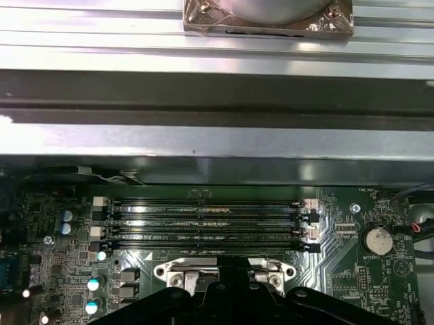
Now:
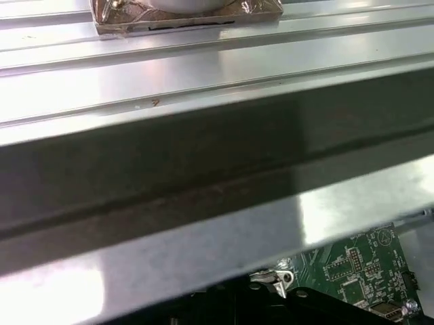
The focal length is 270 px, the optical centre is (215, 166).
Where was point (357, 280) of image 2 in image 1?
[359, 298]
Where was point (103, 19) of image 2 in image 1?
[190, 19]
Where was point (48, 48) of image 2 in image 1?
[143, 36]
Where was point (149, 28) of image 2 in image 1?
[226, 31]
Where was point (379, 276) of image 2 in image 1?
[384, 303]
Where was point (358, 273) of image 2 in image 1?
[362, 292]
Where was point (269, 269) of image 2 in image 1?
[274, 259]
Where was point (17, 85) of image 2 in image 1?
[115, 61]
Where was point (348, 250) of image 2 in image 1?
[357, 267]
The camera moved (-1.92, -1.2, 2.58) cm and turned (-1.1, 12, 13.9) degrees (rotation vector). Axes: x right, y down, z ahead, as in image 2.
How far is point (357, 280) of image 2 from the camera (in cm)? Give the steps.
Match in image 1: (359, 298)
Lens distortion: small
Corrected for the turn = (359, 298) rotated by (1.1, -12, -13.9) degrees = (316, 252)
Shift in x = 316 - 357 = -41 px
Pixels from centre = 316 - 215 = 101 px
Depth = (focal length * move right - pixels from centre * move ahead) / shift = (270 * (-1.92) - 101 * 2.58) / (-41) = (-518.4 - 260.58) / (-41) = -778.98 / (-41) = 19.0 cm
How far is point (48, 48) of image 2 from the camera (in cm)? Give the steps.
Match in image 1: (143, 36)
Lens distortion: small
Corrected for the turn = (143, 36) rotated by (1.1, -12, -13.9) degrees = (43, 47)
Shift in x = 43 - 48 = -5 px, too small to triangulate
Estimated depth: about 19.5 cm
